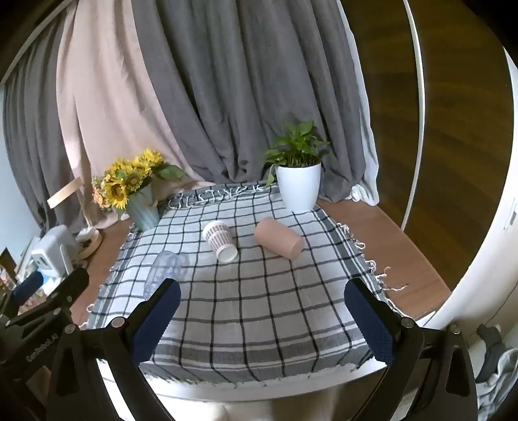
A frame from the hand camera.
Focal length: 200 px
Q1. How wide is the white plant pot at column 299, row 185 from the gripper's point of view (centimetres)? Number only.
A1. 11.9

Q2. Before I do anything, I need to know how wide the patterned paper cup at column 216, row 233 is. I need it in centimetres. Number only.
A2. 5.6

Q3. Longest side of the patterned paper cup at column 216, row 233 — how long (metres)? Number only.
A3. 0.109

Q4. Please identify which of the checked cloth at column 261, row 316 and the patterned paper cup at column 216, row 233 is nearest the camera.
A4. checked cloth

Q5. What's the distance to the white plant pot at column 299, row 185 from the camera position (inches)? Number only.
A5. 21.8

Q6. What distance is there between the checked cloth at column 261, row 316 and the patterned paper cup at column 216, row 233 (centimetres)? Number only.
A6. 23.1

